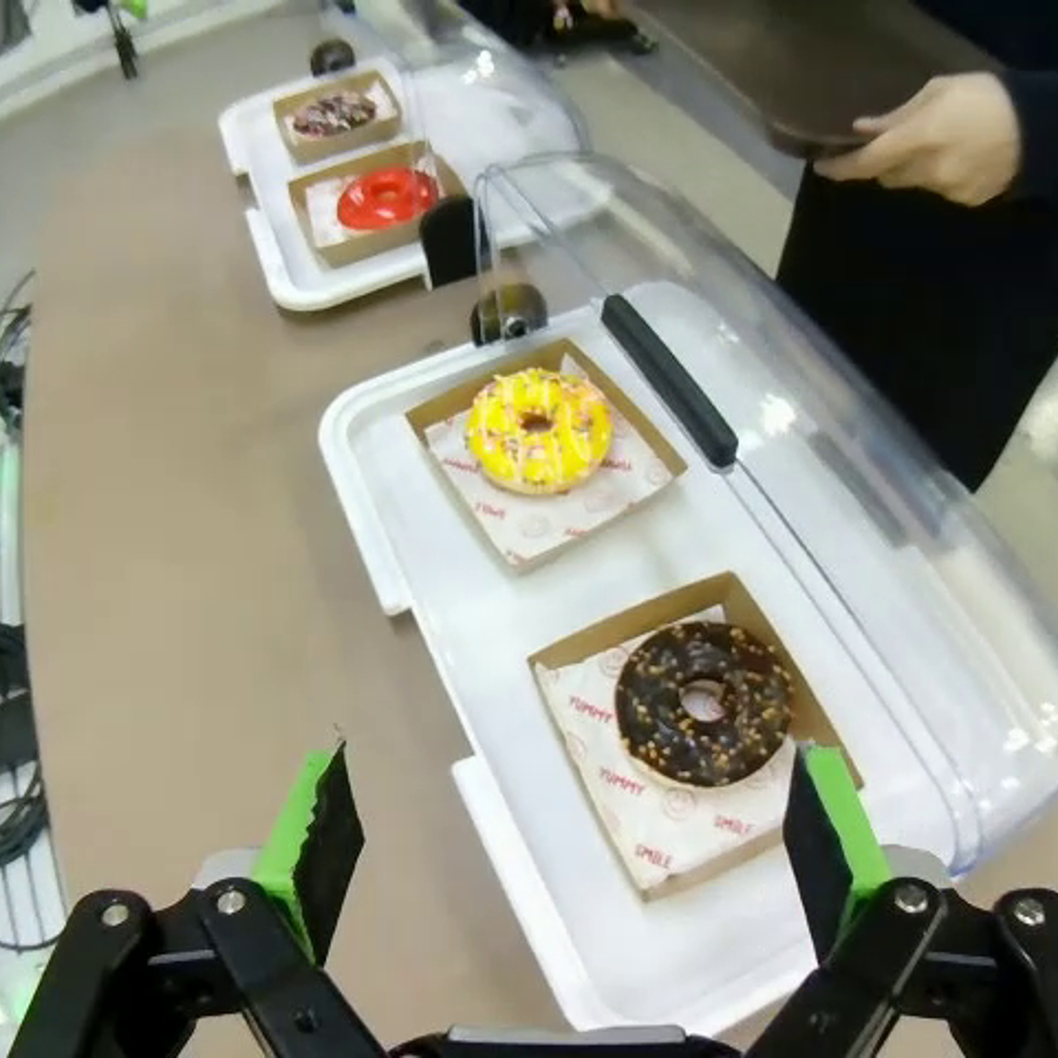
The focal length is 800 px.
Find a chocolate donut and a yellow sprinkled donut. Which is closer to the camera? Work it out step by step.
Chocolate donut: pixel (697, 655), depth ≈ 41.2 cm
Yellow sprinkled donut: pixel (541, 424), depth ≈ 52.1 cm
Compare the depths: 41.2 < 52.1
Closer to the camera: chocolate donut
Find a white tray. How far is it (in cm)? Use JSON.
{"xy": [477, 122], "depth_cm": 55.6}
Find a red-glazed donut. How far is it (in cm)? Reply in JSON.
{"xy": [384, 197], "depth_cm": 66.0}
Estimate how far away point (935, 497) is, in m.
0.302
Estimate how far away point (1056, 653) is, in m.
0.268
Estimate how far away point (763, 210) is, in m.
2.114
